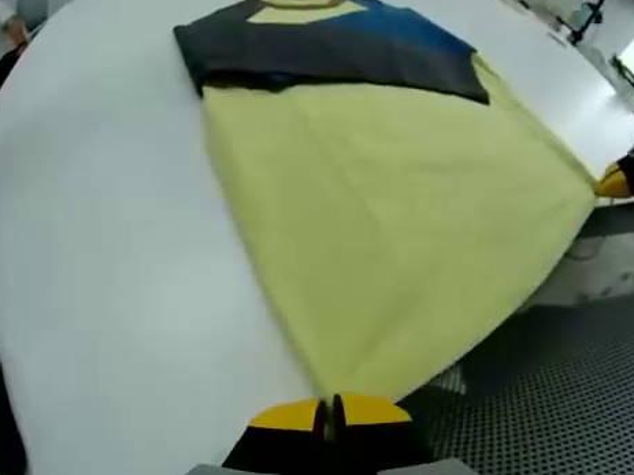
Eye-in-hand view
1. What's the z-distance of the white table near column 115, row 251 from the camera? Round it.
approximately 13 cm
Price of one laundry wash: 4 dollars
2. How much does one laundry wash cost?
One laundry wash costs 4 dollars.
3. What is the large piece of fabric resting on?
The fabric is resting on a white table.
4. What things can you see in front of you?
I can see a yellow garment with dark and blue parts, a white table, yellow-and-black gripper tips and a dark mesh surface.
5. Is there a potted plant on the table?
No, I don't see a potted plant on the table.
